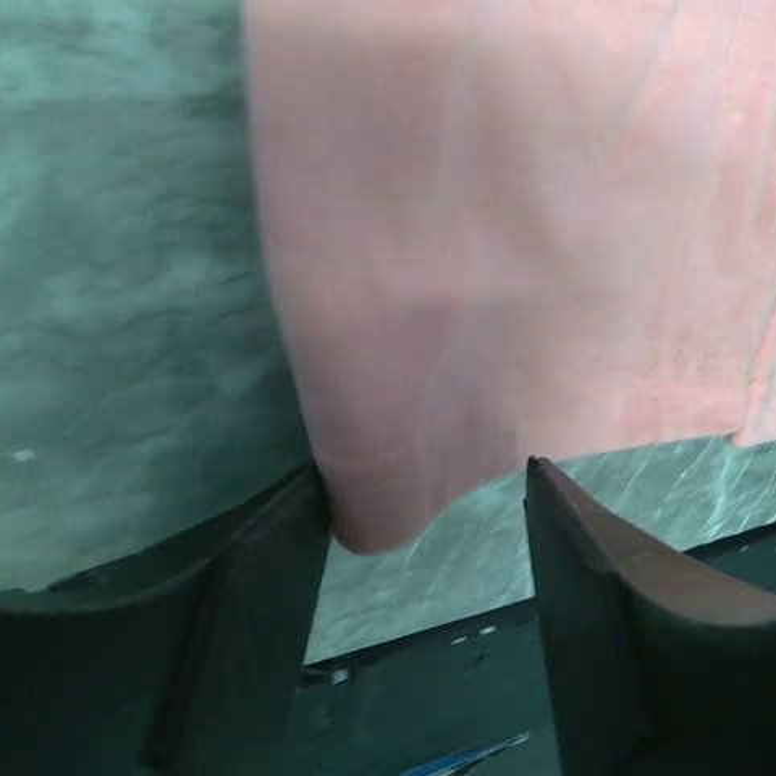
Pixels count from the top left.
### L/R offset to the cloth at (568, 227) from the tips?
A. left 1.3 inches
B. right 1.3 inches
B.

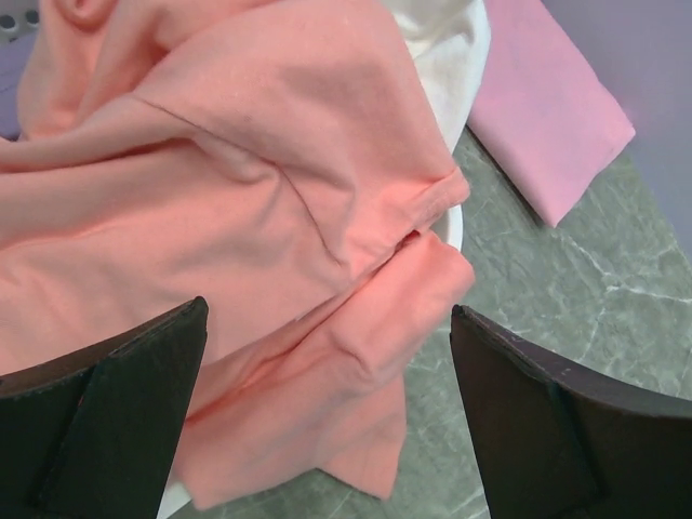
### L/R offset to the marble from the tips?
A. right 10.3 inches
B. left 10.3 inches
A.

